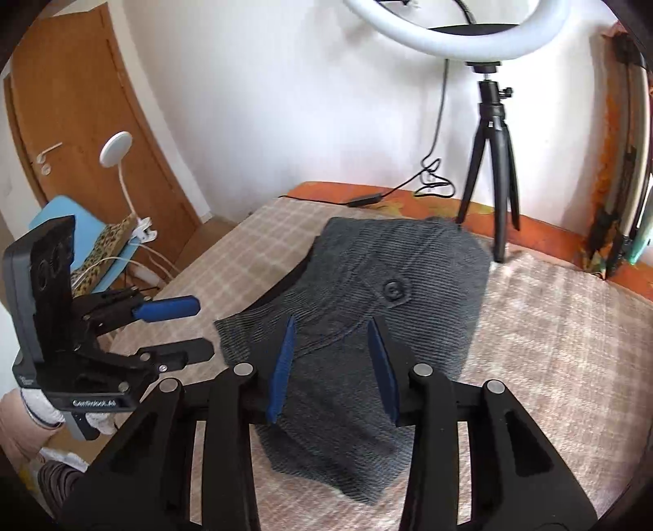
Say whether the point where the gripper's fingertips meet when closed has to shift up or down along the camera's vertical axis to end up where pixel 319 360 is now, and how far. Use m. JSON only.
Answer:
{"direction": "down", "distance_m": 0.053}

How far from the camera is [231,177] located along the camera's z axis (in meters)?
1.001

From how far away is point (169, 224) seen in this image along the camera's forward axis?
137.3 cm

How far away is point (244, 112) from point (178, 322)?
1.952 ft

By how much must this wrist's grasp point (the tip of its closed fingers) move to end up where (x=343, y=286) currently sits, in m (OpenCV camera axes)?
(0.015, -0.009, 0.119)

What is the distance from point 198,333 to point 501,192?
0.429m

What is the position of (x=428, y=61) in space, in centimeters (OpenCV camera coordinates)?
(14.1, -27.6, 25.0)

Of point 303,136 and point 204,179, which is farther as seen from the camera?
point 204,179

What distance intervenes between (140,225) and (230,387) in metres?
0.821

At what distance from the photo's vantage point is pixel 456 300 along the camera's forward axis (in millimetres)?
186

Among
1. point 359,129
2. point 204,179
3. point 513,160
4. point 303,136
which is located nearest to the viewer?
point 513,160

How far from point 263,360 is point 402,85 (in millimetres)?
400

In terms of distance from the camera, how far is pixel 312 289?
26.8cm

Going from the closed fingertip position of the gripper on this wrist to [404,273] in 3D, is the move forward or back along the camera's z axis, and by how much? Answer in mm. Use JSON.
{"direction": "forward", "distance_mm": 88}

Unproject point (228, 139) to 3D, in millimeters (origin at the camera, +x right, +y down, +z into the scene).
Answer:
(-359, -431, 790)

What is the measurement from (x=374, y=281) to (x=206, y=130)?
3.297 ft

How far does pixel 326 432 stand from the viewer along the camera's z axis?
0.149m

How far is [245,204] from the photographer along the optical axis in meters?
1.076

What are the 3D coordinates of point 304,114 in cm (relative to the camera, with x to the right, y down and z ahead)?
(-5.1, -31.5, 48.5)

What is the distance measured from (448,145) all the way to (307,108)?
12.04 inches

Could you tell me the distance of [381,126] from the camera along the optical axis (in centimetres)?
38.9

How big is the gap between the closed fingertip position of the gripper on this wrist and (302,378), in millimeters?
99

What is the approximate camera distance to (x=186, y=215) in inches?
58.69

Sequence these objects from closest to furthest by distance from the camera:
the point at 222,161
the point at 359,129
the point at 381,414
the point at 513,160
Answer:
the point at 381,414 → the point at 513,160 → the point at 359,129 → the point at 222,161

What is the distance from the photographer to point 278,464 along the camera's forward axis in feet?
0.472

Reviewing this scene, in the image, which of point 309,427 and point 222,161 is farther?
point 222,161

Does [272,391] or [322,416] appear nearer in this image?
[272,391]
